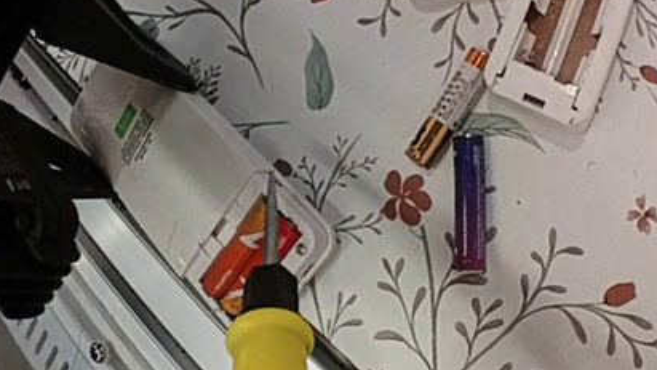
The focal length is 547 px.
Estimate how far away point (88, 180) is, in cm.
22.4
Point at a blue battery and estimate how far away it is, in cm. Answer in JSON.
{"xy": [469, 203], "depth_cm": 16.3}
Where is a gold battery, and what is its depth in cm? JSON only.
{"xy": [449, 106], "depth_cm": 16.8}
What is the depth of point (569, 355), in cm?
14.8
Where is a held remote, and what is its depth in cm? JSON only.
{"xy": [170, 157], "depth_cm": 20.9}
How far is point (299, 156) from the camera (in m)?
0.20
